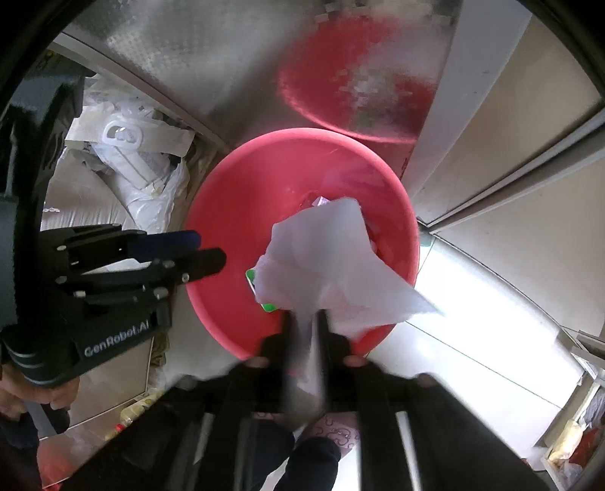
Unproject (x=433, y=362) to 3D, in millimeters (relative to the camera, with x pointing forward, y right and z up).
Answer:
(333, 231, -188)

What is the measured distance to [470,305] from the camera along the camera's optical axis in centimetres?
31.9

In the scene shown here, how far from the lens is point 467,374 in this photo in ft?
1.03

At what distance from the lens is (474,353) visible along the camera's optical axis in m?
0.31

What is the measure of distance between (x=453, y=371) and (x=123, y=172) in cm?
62.9

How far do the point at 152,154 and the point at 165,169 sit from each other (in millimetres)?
32

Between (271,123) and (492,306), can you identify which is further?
(492,306)

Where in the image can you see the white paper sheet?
[321, 264]

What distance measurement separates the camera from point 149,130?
0.687 ft

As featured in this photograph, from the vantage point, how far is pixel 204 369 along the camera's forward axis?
42.8 cm

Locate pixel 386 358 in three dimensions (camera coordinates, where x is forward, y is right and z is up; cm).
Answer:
(35.3, 14.3, -17.5)

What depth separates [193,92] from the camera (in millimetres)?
167

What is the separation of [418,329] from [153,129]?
19.43 inches

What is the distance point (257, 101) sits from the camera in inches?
6.27

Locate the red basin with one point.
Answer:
(227, 211)

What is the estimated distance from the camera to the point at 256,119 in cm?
19.3

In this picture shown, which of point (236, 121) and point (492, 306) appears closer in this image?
point (236, 121)

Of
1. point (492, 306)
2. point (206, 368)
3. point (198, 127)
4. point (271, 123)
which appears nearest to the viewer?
point (271, 123)

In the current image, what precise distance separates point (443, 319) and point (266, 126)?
385 millimetres
